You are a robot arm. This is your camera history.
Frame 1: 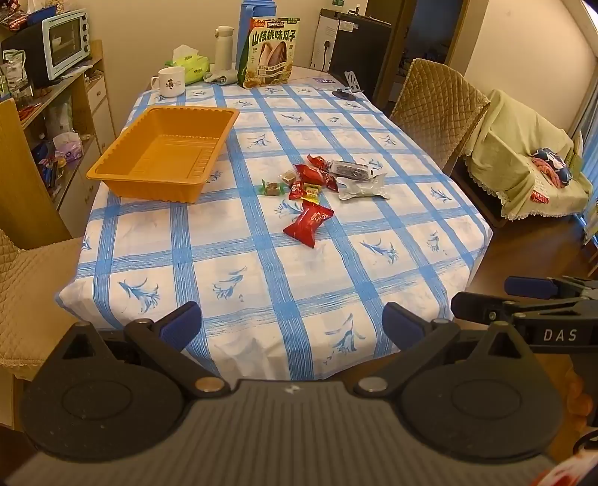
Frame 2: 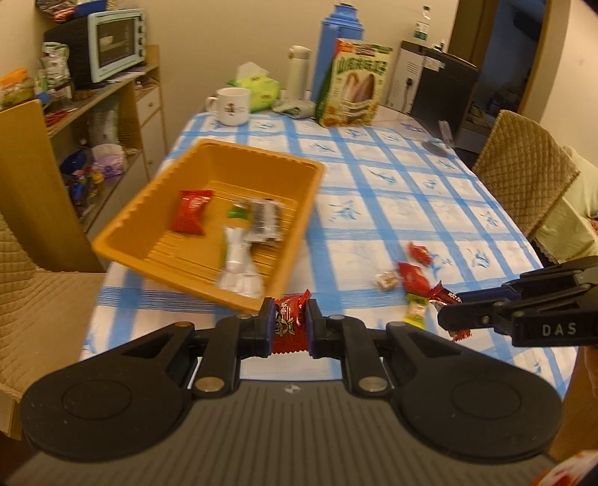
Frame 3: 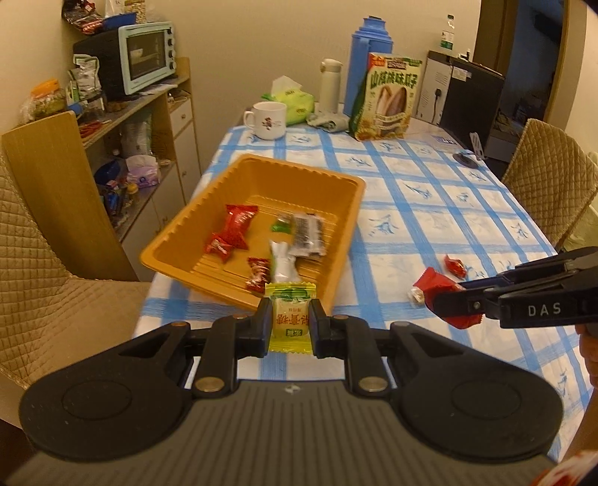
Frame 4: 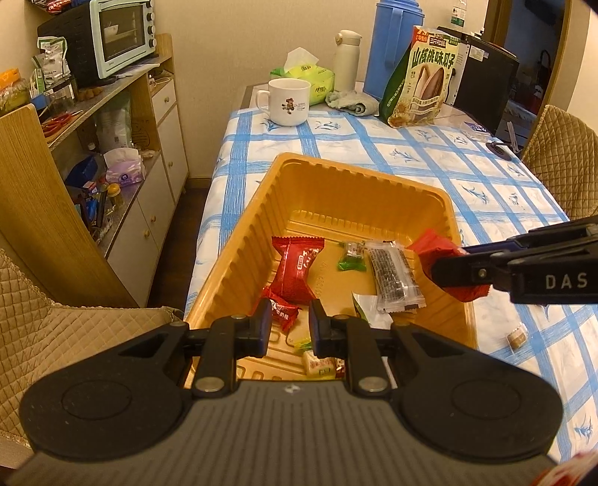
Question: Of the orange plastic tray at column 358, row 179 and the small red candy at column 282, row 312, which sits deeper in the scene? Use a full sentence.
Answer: Checking the orange plastic tray at column 358, row 179 against the small red candy at column 282, row 312, the farther from the camera turns out to be the orange plastic tray.

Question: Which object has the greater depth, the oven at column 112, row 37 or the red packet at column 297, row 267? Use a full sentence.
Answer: Ranking the oven at column 112, row 37 and the red packet at column 297, row 267 by depth, the farther comes out as the oven.

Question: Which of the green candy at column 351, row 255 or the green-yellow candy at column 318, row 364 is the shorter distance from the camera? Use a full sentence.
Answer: Of the green candy at column 351, row 255 and the green-yellow candy at column 318, row 364, nearest the camera position is the green-yellow candy.

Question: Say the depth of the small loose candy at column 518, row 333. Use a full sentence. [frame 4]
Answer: The distance between the lens and the small loose candy at column 518, row 333 is 0.224 m.

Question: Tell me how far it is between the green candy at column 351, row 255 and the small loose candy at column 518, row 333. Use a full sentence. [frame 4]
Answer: In the real scene, the green candy at column 351, row 255 and the small loose candy at column 518, row 333 are separated by 0.224 m, point to point.

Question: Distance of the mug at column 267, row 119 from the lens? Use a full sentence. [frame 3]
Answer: From where the picture was taken, the mug at column 267, row 119 is about 0.625 m away.

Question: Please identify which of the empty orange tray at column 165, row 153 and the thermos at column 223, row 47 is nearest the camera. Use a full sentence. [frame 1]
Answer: Between the empty orange tray at column 165, row 153 and the thermos at column 223, row 47, the one more in the foreground is the empty orange tray.

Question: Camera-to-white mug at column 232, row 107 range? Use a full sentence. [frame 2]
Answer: The white mug at column 232, row 107 appears at a camera distance of 0.594 m.

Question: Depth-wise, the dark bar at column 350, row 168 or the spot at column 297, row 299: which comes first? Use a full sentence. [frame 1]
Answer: The nearer to the camera, of the dark bar at column 350, row 168 and the spot at column 297, row 299, is the spot at column 297, row 299.

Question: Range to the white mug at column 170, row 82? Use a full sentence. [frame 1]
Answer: The white mug at column 170, row 82 sits 0.665 m from the camera.

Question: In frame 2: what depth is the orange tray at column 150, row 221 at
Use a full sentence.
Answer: From the lens, the orange tray at column 150, row 221 is about 0.326 m away.

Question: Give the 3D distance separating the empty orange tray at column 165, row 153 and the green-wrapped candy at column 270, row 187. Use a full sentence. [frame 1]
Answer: distance from the empty orange tray at column 165, row 153 to the green-wrapped candy at column 270, row 187 is roughly 0.242 m

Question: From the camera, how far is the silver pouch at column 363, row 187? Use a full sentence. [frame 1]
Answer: Judging by eye, the silver pouch at column 363, row 187 is 0.489 m from the camera.

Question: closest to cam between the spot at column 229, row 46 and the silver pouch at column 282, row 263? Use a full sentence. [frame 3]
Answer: Looking at the spot at column 229, row 46 and the silver pouch at column 282, row 263, what sits nearer the lens is the silver pouch at column 282, row 263.

